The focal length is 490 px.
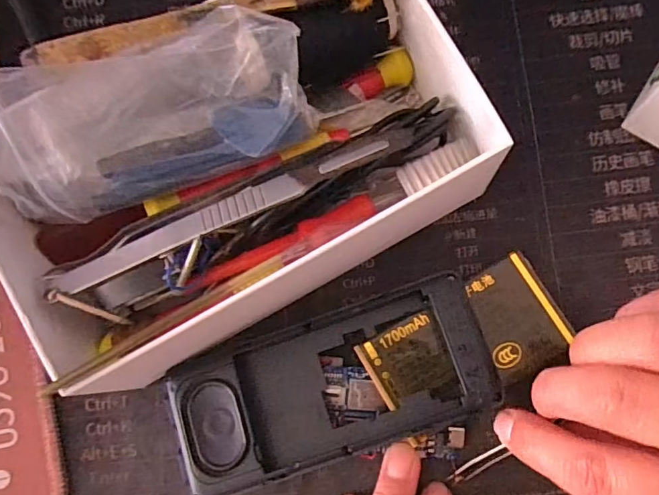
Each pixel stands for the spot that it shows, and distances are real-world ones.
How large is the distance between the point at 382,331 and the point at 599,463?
3.52 inches

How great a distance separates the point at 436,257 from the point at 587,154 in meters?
0.081

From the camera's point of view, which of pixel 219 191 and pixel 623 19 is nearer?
pixel 219 191

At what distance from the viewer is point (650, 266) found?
0.646 ft

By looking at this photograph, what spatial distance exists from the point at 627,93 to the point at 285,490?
0.742 feet

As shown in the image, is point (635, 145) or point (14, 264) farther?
point (635, 145)

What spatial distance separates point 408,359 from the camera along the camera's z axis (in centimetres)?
19.0

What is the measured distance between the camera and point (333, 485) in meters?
0.195

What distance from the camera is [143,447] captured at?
0.678 feet

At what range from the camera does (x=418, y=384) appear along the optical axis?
18.6 centimetres

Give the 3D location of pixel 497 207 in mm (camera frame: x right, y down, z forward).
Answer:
(74, -17, 209)

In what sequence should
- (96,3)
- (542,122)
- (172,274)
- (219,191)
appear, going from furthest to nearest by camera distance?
(96,3) → (542,122) → (219,191) → (172,274)

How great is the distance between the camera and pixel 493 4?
23.1cm

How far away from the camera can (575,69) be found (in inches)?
8.61

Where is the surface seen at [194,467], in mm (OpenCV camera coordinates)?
(-50, 84, 183)

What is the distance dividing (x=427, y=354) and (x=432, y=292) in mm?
26

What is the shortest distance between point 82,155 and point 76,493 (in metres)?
0.140

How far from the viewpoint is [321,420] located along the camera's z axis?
0.610ft

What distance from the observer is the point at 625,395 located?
0.422 ft

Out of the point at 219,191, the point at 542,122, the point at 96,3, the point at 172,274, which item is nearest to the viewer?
the point at 172,274

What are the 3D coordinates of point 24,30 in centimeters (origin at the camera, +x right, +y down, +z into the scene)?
(-13.4, -9.5, 24.7)

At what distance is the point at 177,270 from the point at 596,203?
0.565 ft
